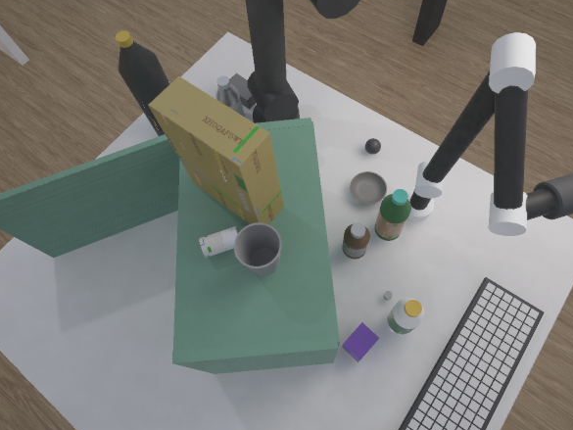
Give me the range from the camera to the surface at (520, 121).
57.5 cm
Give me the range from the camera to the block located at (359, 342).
83.7 cm
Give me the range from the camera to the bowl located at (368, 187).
102.7 cm
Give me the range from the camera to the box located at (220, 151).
52.0 cm
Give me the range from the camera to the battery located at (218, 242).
67.7 cm
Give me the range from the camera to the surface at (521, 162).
60.6 cm
